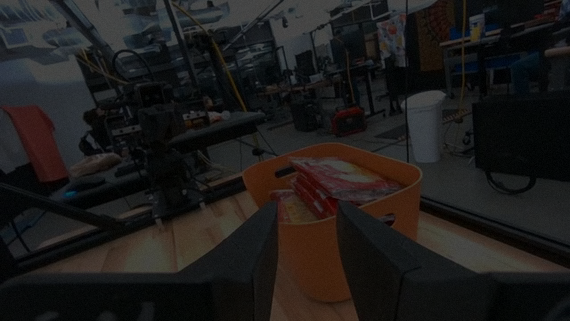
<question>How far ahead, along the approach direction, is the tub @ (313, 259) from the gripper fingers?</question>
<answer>14.7 cm more.</answer>
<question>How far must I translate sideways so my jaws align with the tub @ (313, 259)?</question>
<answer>2.1 cm right, more or less.</answer>
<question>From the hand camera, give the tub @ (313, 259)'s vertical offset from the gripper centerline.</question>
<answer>Should be 14.3 cm down.</answer>
